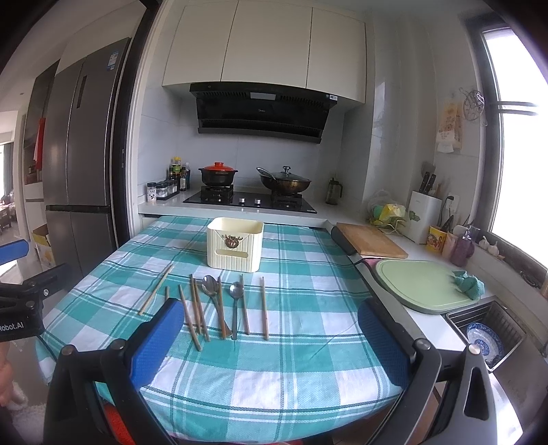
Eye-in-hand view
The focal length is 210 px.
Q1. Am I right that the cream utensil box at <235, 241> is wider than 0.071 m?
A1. Yep

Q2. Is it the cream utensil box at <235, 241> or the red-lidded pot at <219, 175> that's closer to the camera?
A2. cream utensil box

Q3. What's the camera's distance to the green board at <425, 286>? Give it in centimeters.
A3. 47.3

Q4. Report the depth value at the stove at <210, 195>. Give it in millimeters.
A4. 1253

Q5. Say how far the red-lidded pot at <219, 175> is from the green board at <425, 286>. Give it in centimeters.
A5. 117.6

